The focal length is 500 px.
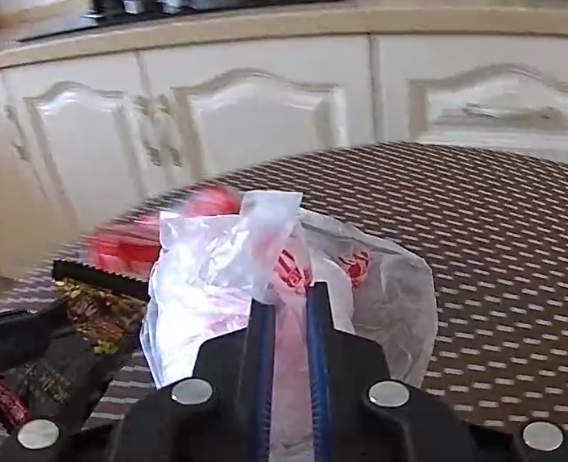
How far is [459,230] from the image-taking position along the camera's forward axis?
0.33 metres

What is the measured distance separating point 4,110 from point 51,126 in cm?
16.1

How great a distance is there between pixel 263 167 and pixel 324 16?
336 millimetres

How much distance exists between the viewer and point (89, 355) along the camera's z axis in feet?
0.57

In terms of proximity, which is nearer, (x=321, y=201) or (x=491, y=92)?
(x=321, y=201)

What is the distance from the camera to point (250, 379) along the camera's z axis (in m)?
0.09

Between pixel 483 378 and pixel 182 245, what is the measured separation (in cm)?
16.7

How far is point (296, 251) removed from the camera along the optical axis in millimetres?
133

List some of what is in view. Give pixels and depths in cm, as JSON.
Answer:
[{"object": "thin white-and-red plastic bag", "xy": [223, 281], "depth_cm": 13.5}]

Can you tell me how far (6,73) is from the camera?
37.35 inches

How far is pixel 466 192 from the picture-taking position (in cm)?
37.4

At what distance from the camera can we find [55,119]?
38.24 inches

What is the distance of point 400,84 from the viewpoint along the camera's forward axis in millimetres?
696

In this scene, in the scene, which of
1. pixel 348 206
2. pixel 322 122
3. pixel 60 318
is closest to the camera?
pixel 60 318

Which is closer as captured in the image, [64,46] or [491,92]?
[491,92]

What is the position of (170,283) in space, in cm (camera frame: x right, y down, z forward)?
(-3.4, 1.6, 14.6)

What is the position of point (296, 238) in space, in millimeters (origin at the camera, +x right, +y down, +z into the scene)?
(3, 2, 136)

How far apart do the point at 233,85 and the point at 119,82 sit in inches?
9.26
